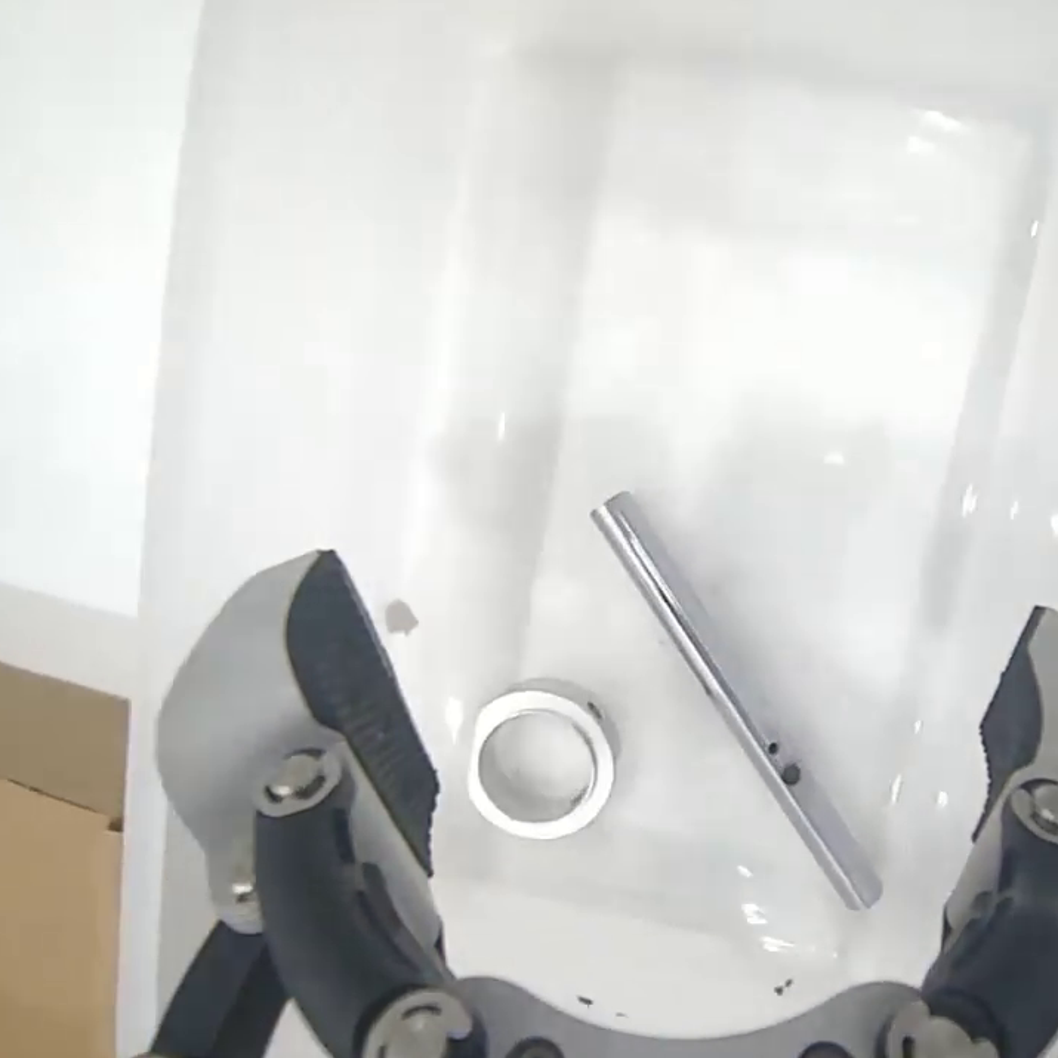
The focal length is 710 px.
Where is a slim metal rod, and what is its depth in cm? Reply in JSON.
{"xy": [819, 824], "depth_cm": 22.2}
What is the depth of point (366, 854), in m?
0.083
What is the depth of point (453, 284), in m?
0.214
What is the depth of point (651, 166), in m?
0.206
